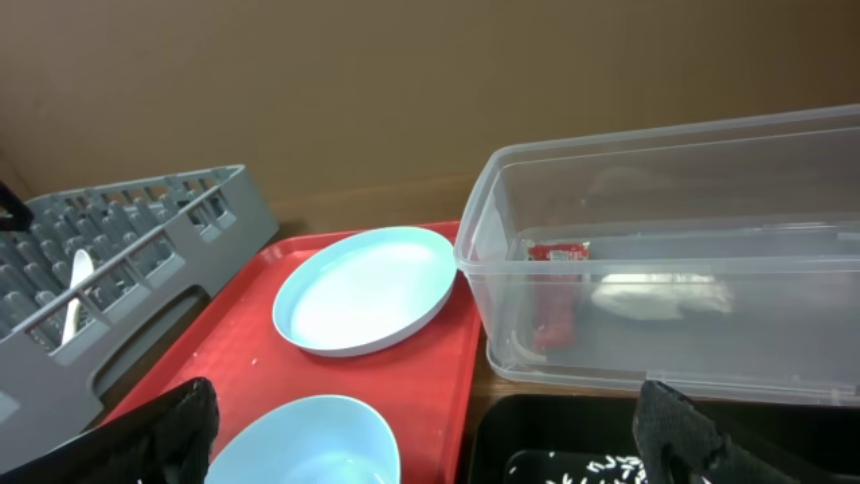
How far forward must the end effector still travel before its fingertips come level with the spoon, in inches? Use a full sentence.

Along the tool axis, the spoon sits beyond the tool tip by 9.3 in.

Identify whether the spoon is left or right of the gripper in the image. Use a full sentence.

The spoon lies to the gripper's left.

